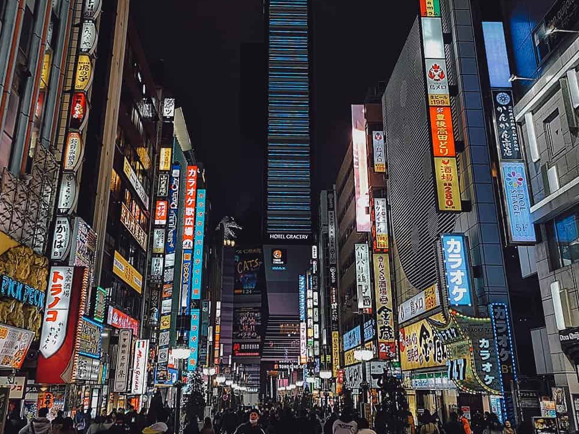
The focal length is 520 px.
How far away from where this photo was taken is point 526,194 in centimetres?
2040

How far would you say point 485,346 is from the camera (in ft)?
79.8

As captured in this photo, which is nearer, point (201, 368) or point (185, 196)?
point (185, 196)

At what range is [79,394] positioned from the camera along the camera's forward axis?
27.9 metres

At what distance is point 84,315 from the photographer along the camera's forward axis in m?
24.4

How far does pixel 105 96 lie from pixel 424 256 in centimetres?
2256

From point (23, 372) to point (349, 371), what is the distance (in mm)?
41250

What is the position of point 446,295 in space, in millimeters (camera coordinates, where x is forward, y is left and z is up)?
(27053, -8019, -4035)

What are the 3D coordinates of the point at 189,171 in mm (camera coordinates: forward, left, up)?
(54776, 10631, 4782)

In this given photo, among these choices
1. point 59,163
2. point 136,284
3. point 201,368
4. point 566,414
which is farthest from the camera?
point 201,368

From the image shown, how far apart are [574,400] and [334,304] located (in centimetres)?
4935

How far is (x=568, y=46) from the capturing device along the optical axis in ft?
58.8

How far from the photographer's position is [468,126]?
28.6m

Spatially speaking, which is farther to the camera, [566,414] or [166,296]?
[166,296]

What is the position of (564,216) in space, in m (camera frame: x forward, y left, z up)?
(18.54, -9.62, 0.04)

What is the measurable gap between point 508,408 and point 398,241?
18.9 meters

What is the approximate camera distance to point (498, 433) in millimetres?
16636

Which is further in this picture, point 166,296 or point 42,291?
point 166,296

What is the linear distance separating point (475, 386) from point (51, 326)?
719 inches

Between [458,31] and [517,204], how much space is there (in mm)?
14757

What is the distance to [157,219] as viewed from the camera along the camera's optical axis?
144 ft

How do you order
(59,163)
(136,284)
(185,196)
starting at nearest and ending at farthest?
(59,163), (136,284), (185,196)

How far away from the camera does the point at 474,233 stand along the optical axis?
2763cm
